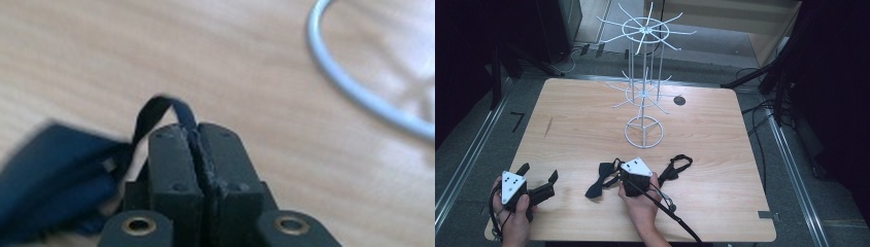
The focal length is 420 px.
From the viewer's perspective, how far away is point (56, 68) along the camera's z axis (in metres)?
0.191

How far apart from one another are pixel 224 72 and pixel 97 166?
3.09 inches

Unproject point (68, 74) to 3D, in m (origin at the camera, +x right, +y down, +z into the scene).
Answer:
(-0.070, -0.023, 0.188)

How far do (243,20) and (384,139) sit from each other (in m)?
0.094

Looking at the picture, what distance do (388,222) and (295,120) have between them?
0.170ft

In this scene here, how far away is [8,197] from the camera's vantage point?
0.430 feet

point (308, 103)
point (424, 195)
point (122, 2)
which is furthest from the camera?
point (122, 2)

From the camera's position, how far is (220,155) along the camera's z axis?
0.091m

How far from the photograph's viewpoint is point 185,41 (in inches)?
8.25

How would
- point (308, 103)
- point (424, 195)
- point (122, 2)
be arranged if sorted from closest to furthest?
point (424, 195) < point (308, 103) < point (122, 2)

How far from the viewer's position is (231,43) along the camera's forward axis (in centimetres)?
21.0

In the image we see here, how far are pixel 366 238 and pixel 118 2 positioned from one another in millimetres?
172

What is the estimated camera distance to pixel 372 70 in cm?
20.3

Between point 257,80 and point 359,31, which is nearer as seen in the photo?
point 257,80

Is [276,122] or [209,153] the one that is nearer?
[209,153]

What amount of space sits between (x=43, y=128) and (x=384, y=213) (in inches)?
5.06

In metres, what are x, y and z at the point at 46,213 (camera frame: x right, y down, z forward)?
(-0.055, 0.029, 0.129)

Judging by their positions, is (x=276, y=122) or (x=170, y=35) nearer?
(x=276, y=122)

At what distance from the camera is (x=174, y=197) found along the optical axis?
77mm

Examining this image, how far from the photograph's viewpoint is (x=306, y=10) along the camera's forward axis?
9.19 inches

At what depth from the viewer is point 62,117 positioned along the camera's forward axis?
0.170m

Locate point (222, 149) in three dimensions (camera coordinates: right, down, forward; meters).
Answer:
(0.001, 0.006, 0.094)

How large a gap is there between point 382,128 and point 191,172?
0.381ft
